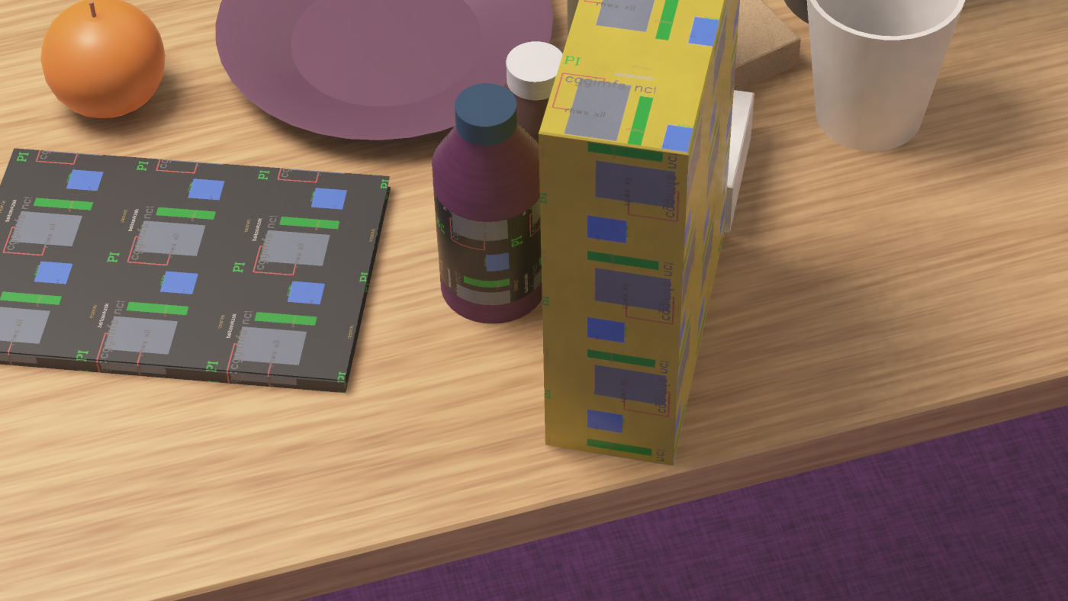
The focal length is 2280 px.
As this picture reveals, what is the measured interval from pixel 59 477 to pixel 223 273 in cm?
14.4

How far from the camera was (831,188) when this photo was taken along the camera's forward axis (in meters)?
1.240

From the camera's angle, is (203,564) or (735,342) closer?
(203,564)

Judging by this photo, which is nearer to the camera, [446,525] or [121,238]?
[446,525]

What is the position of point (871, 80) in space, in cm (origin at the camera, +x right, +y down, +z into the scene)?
(17.9, -11.7, 120.6)

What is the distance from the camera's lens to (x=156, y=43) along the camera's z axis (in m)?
1.261

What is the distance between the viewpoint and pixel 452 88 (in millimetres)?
1288

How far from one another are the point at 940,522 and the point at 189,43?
1.154 meters

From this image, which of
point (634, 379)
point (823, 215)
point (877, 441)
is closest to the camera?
point (634, 379)

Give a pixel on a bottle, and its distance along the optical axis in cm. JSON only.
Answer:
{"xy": [488, 209], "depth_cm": 111.5}

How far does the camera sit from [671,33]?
1001 millimetres

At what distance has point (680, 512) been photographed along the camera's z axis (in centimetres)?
225.1

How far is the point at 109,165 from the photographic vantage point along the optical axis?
49.11 inches

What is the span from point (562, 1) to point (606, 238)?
0.371 metres

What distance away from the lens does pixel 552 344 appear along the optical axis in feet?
3.502

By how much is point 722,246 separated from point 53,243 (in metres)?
0.356

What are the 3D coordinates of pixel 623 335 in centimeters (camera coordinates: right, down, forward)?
(4.1, 1.6, 105.2)

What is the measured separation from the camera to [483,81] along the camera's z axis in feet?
4.213
